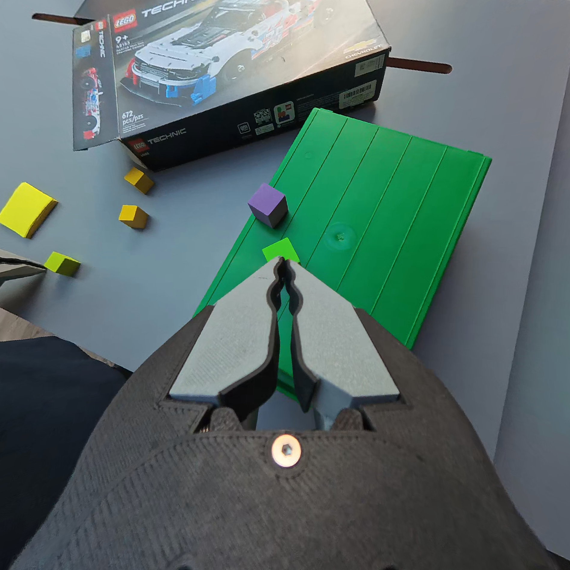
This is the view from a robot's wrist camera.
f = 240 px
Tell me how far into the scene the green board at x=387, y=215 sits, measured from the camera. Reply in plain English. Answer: Its depth is about 226 mm.
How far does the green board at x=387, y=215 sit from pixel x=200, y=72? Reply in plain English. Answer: roughly 350 mm
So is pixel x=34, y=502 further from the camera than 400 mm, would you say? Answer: no
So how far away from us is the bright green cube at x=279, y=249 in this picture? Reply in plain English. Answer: The camera is 206 mm from the bright green cube at x=279, y=249.
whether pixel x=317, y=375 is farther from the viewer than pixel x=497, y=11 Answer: no
